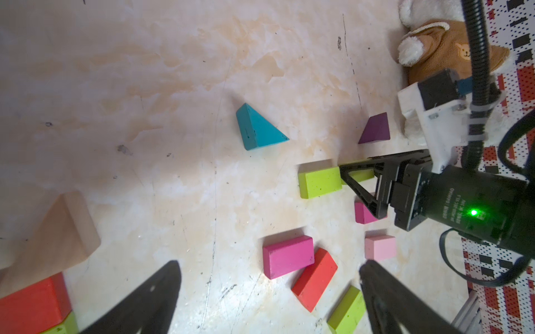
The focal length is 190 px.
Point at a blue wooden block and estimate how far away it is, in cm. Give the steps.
Location: (260, 135)
Endpoints: (244, 147), (267, 120)
Apparent size = √((267 − 244)² + (147 − 120)²) = 35 px
Real size ≈ 3.5 cm
Depth = focal length × real size ÷ apparent size = 190 × 3.5 ÷ 35 = 19.0 cm
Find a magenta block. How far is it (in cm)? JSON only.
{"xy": [288, 255], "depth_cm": 20.5}
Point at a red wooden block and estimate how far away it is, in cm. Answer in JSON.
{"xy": [309, 288], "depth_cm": 21.7}
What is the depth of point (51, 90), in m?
0.133
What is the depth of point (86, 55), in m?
0.144
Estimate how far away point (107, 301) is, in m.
0.141
